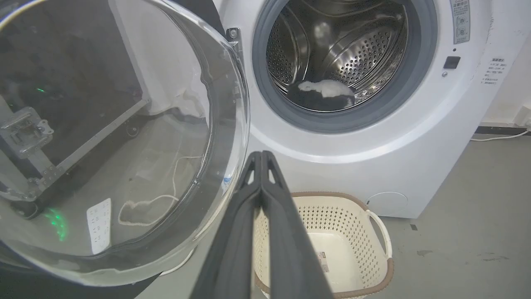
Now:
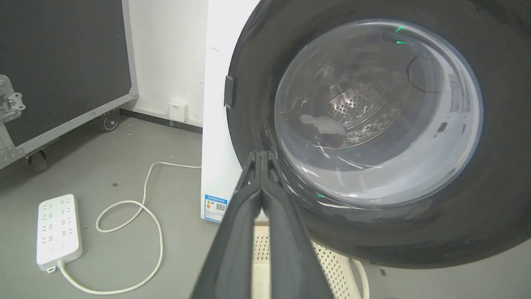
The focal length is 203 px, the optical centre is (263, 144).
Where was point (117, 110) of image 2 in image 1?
[135, 117]
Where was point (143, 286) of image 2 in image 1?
[182, 266]
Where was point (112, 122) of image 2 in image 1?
[134, 128]
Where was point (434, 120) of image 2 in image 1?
[437, 56]
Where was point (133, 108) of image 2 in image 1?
[150, 112]
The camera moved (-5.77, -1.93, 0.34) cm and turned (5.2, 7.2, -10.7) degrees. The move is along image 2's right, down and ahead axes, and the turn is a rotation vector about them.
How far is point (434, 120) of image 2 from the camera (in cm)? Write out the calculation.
Same point in image 1: (437, 56)
Lens distortion: too large to triangulate
Depth ≈ 40.6 cm
